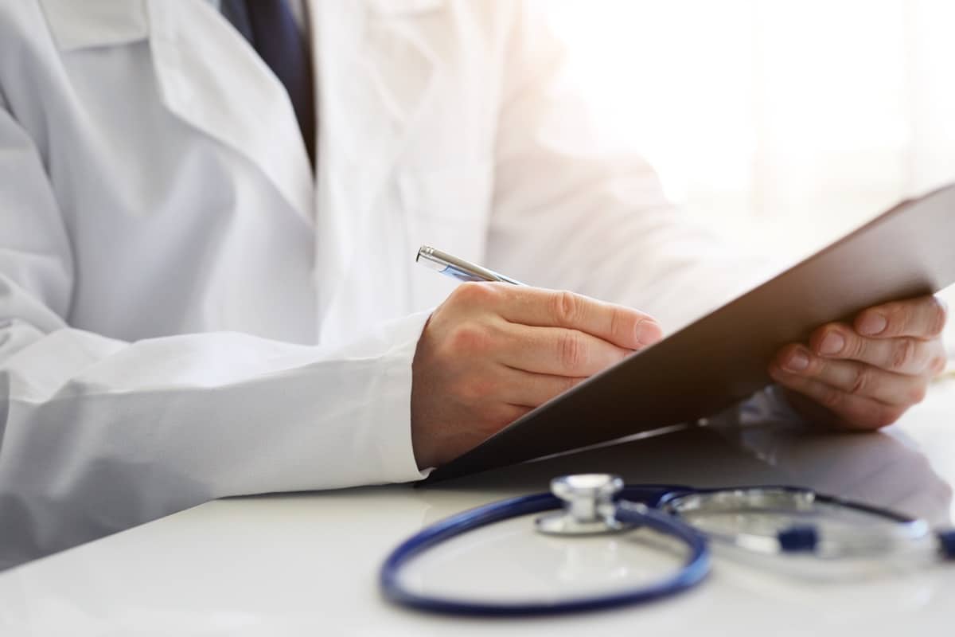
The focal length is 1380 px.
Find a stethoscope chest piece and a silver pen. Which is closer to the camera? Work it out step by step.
Stethoscope chest piece: at (583, 506), depth ≈ 60.3 cm
Silver pen: at (458, 267), depth ≈ 79.7 cm
Depths: 60.3 < 79.7
Closer: stethoscope chest piece
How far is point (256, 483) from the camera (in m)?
0.722
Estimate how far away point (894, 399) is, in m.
0.845
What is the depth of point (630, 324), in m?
0.751
